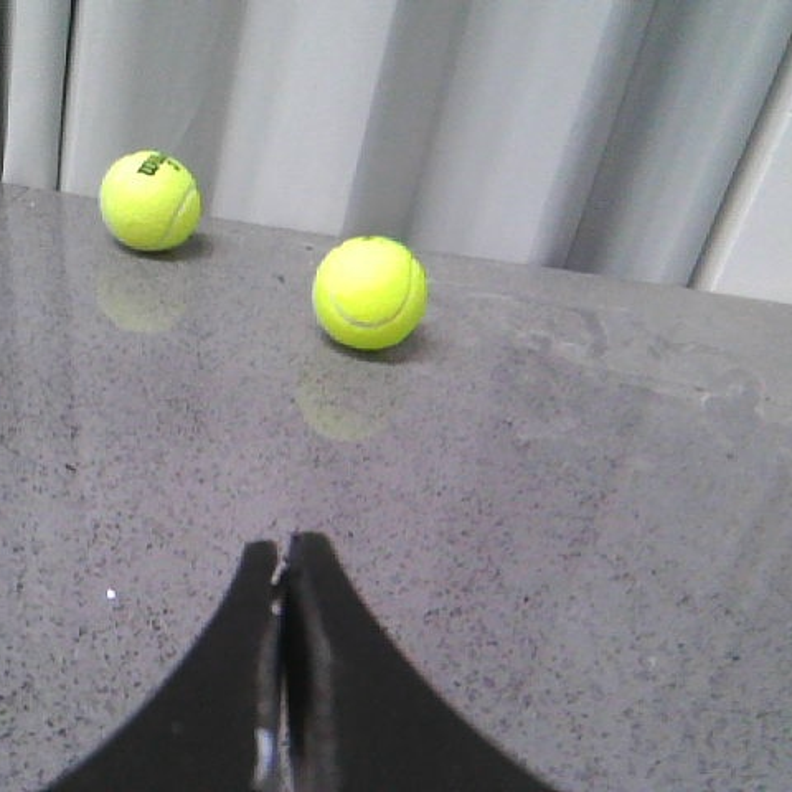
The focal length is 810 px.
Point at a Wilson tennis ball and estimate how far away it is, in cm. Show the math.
Location: (149, 193)
Edge pixels: (99, 200), (200, 200)
Span in pixels = 200 - 99 = 101 px
Actual span ~ 6.7 cm
Distance = focal length * actual span / span in pixels = 810 * 6.7 / 101 = 53.7 cm
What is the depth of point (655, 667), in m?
0.29
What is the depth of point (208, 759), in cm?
6.4
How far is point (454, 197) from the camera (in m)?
0.67
